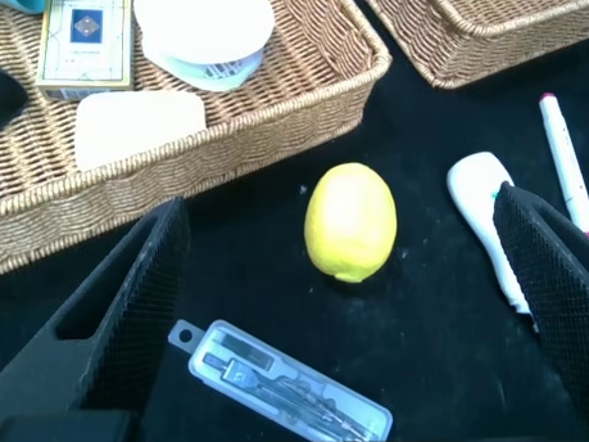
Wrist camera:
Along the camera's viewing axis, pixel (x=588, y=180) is 37 centimeters out.
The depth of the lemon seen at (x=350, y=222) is 25 centimeters.
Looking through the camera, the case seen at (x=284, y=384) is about 25 centimeters away.
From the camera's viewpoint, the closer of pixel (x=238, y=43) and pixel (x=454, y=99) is pixel (x=238, y=43).
